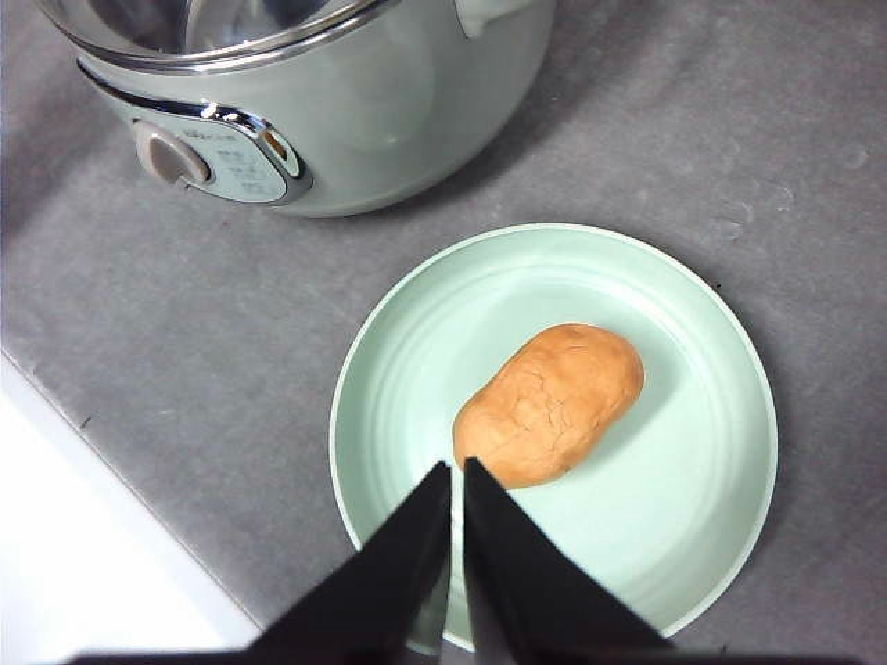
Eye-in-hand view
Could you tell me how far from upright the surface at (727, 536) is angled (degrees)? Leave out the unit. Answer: 41
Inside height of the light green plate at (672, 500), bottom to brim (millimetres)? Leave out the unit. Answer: 22
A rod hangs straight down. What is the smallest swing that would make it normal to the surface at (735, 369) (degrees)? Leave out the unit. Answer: 56
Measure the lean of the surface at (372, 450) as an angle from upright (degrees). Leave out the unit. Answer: 55
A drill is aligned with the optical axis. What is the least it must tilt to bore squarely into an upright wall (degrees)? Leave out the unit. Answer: 67
